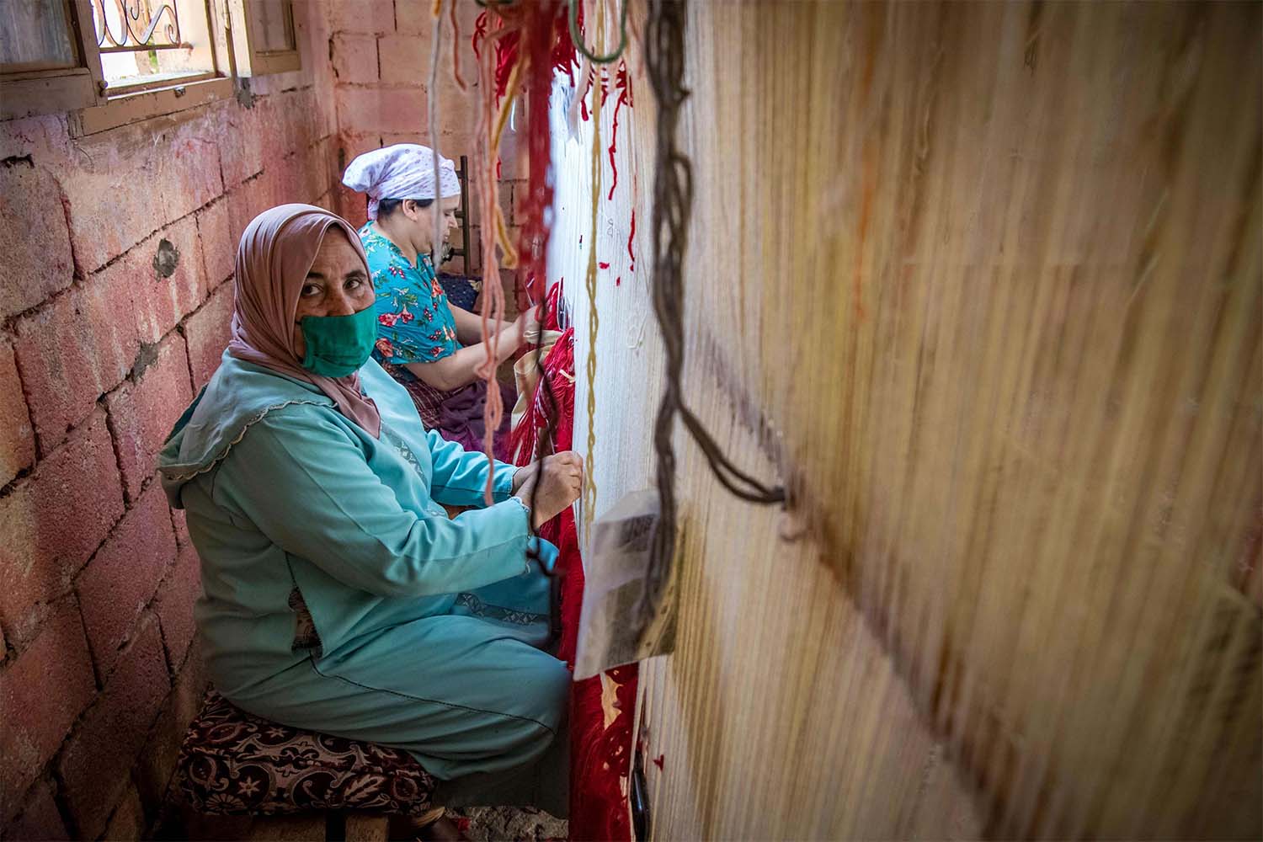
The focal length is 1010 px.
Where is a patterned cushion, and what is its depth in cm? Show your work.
Location: (290, 768)
Endpoints: (181, 753), (434, 788)
Apparent size = sqrt((434 - 181)^2 + (788 - 753)^2) = 255 px
Physical size ≈ 36.5 cm
Distance from the camera = focal length * physical size / apparent size = 1010 * 36.5 / 255 = 144.6 cm
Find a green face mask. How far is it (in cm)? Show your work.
Location: (338, 343)
Endpoints: (303, 358), (376, 325)
Apparent size = sqrt((376 - 303)^2 + (358 - 325)^2) = 80 px
Physical size ≈ 12.1 cm
Distance from the camera = focal length * physical size / apparent size = 1010 * 12.1 / 80 = 152.8 cm
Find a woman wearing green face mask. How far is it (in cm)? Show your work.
Location: (366, 538)
Endpoints: (240, 245), (492, 801)
Apparent size = sqrt((492 - 240)^2 + (801 - 245)^2) = 610 px
Physical size ≈ 90.1 cm
Distance from the camera = focal length * physical size / apparent size = 1010 * 90.1 / 610 = 149.2 cm
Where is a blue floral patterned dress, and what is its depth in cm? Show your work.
Location: (427, 341)
Endpoints: (366, 225), (498, 457)
Apparent size = sqrt((498 - 366)^2 + (457 - 225)^2) = 267 px
Physical size ≈ 63.8 cm
Distance from the camera = focal length * physical size / apparent size = 1010 * 63.8 / 267 = 241.3 cm
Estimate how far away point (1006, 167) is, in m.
0.512
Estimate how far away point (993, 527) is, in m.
0.528
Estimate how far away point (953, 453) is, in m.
0.543
